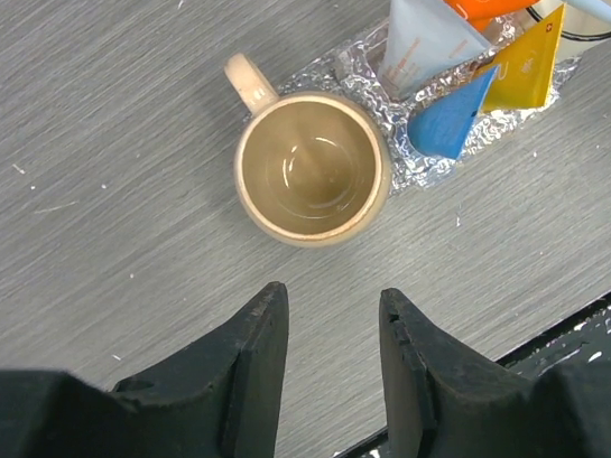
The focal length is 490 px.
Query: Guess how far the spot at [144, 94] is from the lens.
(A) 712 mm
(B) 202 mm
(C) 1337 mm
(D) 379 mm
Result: (D)
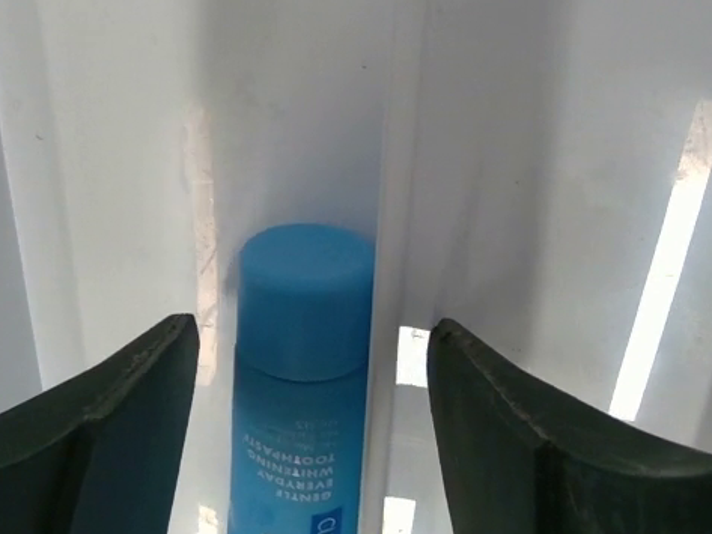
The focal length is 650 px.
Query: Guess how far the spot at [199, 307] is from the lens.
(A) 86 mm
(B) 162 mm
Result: (B)
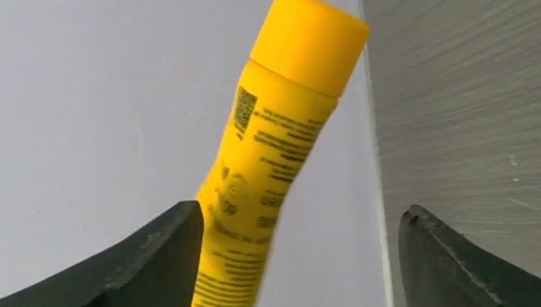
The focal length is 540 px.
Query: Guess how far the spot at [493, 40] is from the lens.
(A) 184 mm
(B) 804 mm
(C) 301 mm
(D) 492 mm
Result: (D)
